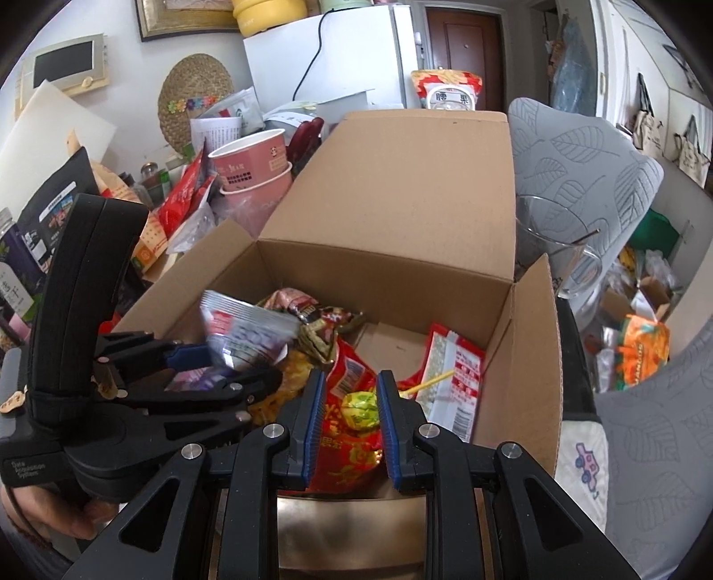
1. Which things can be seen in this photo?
An open cardboard box, snack packets, a lollipop, pink cups, a glass jug, a white fridge, a brown door and a black gripper.
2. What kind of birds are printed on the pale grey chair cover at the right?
There are no birds printed on the chair cover; its pattern is of leaves.
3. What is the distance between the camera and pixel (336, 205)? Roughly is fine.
0.24 metres
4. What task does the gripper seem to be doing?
Picking or placing snacks in a cardboard box
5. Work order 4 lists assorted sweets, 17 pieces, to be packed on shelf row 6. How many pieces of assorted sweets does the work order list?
17 pieces
